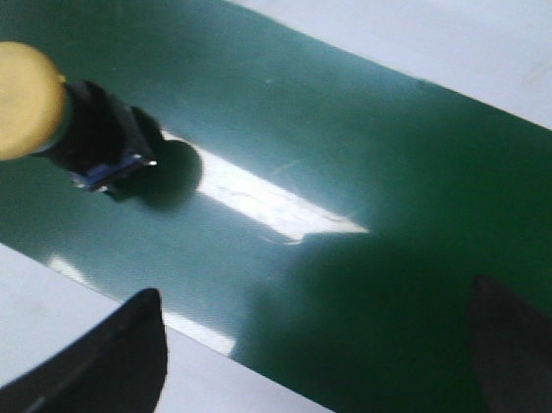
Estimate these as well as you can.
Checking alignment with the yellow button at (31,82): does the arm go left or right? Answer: left
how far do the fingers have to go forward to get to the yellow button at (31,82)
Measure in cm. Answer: 2.0
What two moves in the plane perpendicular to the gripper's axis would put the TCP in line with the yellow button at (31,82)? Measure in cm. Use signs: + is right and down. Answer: [-7.0, -5.4]
